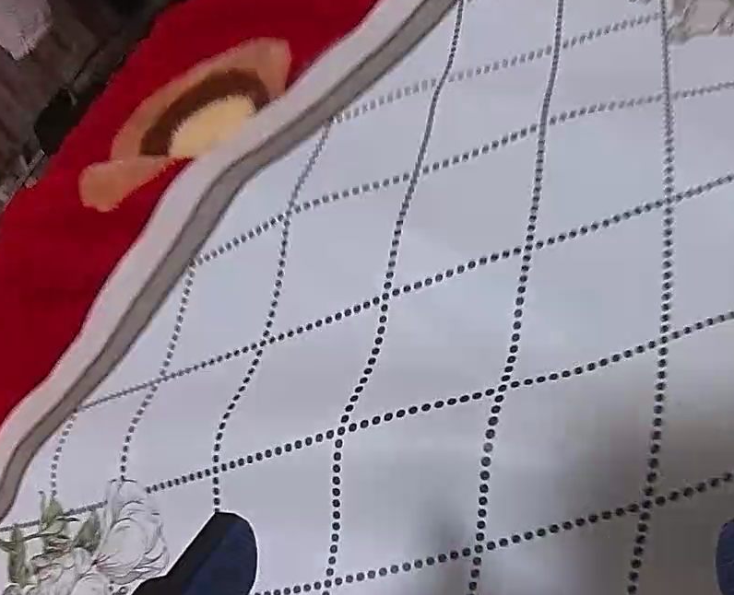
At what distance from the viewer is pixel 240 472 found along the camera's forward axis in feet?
0.747

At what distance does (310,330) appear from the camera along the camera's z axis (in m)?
0.244

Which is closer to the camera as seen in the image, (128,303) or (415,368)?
(415,368)

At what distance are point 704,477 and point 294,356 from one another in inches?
6.56

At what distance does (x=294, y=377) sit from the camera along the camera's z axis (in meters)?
0.237

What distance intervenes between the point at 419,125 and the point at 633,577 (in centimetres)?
22.0

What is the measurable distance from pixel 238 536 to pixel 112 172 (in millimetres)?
328

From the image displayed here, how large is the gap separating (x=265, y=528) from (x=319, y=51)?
0.885 feet

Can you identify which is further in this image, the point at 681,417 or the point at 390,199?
the point at 390,199

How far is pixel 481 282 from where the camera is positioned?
22.1cm

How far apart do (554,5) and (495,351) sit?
206 millimetres

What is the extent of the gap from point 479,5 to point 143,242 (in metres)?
0.236

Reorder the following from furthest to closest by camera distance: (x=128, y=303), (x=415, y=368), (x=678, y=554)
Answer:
1. (x=128, y=303)
2. (x=415, y=368)
3. (x=678, y=554)

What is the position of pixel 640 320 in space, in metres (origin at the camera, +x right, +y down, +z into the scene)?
(0.097, 0.007, 0.188)

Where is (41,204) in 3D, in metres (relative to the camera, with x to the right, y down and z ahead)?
(-0.255, -0.075, 0.388)

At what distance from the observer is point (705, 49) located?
229 mm

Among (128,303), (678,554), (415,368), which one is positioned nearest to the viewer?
(678,554)

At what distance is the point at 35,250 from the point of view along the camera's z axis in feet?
1.219

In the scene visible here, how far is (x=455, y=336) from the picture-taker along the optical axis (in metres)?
0.215

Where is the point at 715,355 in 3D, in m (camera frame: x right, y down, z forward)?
(0.119, 0.018, 0.170)

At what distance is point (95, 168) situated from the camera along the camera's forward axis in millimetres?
371

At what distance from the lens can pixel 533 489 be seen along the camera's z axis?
0.178 meters
